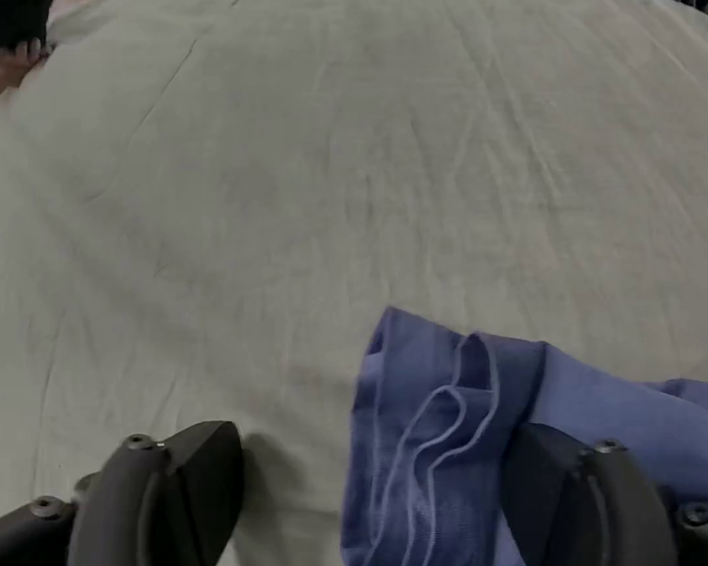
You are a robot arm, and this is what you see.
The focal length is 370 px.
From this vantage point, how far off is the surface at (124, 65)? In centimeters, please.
23.2 cm.
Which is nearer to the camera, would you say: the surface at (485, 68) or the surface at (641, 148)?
The surface at (641, 148).
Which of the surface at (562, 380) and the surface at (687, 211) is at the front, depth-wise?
The surface at (562, 380).
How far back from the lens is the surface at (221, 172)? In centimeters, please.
15.3 cm.
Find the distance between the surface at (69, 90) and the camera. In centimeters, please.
22.4 cm.
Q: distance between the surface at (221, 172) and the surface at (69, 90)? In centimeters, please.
22.1 cm.
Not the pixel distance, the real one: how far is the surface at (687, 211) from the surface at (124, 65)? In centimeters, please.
39.4 cm.
